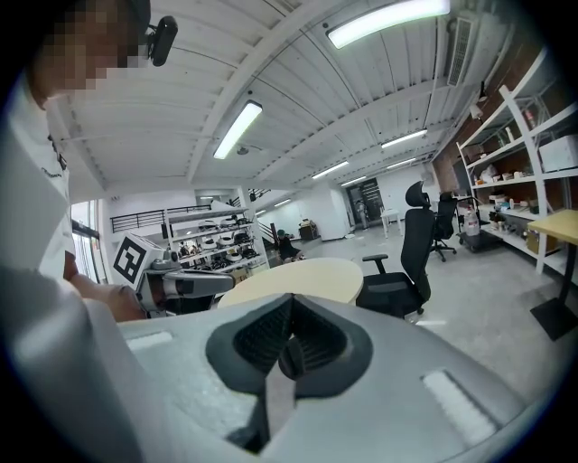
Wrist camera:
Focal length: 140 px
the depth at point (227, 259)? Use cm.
277.0 centimetres, roughly.
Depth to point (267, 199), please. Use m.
Point (267, 199) sits about 5.095 metres away.
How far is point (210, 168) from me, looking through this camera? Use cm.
Estimated at 261.8 centimetres.
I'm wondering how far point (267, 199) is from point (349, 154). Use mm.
roughly 3231 millimetres
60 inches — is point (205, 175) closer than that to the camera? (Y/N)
N
